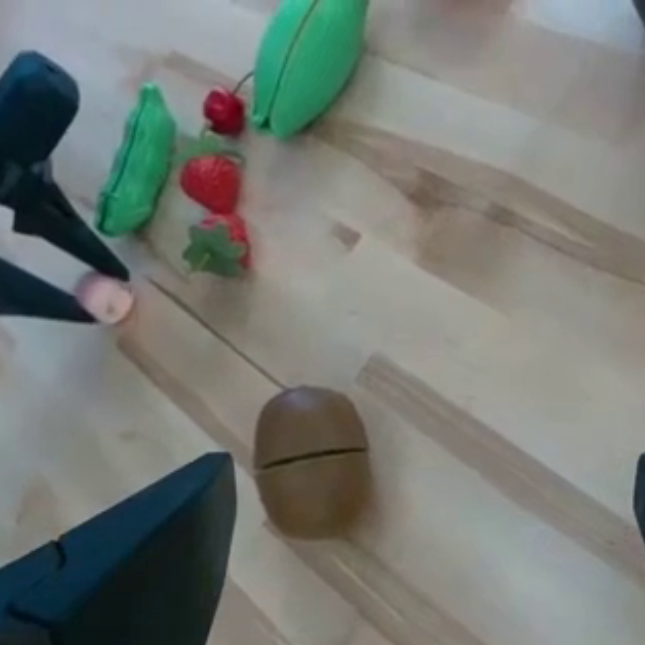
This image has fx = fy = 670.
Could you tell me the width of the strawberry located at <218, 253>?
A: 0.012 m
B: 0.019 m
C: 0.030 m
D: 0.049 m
C

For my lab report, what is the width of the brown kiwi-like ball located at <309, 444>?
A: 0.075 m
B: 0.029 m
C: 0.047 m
C

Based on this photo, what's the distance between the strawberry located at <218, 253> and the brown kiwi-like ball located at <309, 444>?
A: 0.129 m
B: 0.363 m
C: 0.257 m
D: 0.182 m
A

